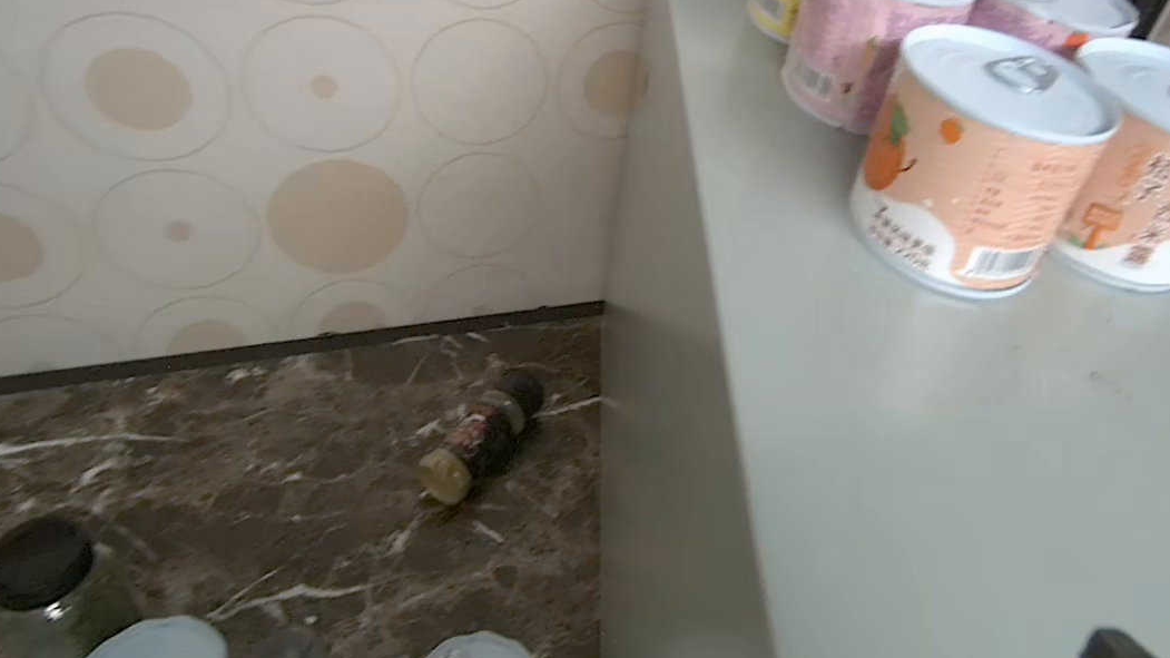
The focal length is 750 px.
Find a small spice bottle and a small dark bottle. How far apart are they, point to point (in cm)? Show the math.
Small spice bottle: at (56, 585), depth ~ 37.1 cm
Small dark bottle: at (479, 445), depth ~ 55.7 cm
Difference in the image plane ~ 15.8 cm
Depth difference = 55.7 - 37.1 = 18.6 cm
Distance = sqrt(difference in the image plane**2 + depth difference**2) = sqrt(15.8**2 + 18.6**2) = 24.4 cm
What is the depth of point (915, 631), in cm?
17.1
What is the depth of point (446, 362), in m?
0.651
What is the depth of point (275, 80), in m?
0.533
